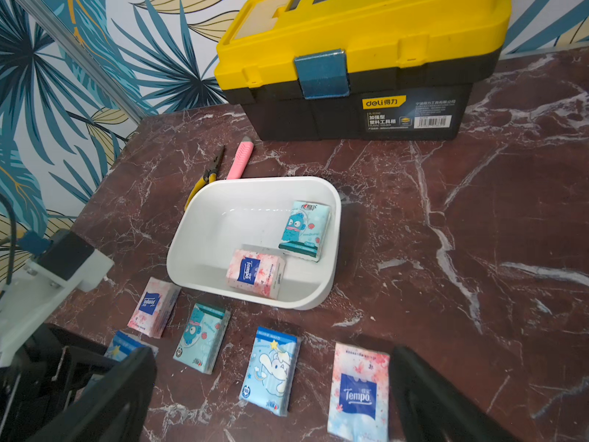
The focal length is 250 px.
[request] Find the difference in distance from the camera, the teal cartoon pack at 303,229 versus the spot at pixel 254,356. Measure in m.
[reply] 0.054 m
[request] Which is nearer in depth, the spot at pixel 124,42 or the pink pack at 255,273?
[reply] the pink pack at 255,273
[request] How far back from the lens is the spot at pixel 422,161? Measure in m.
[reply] 0.378 m
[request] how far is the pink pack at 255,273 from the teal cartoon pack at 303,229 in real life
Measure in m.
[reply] 0.085 m
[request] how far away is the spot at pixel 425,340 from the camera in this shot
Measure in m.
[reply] 0.278 m
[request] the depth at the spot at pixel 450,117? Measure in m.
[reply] 0.342 m
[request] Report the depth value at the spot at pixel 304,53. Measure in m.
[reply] 0.318 m
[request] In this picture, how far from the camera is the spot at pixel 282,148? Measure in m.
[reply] 0.481 m
